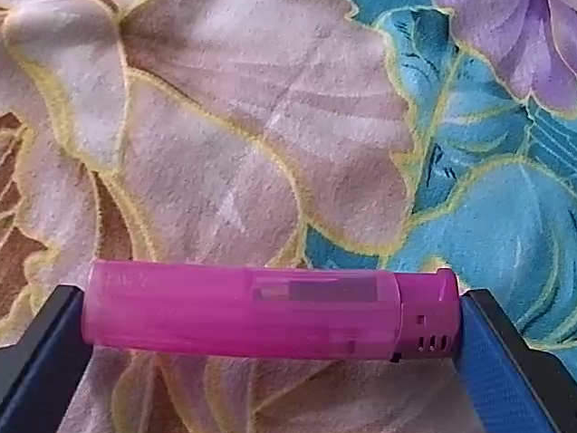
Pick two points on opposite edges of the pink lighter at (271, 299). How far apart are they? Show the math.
Physical size ≈ 1.9 cm
Opposite edges: (270, 357), (272, 268)
Size in pixels = √((272 - 270)² + (357 - 268)²) = 89 px
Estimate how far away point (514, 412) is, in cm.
7.7
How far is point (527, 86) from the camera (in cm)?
17.9
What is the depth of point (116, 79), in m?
0.157
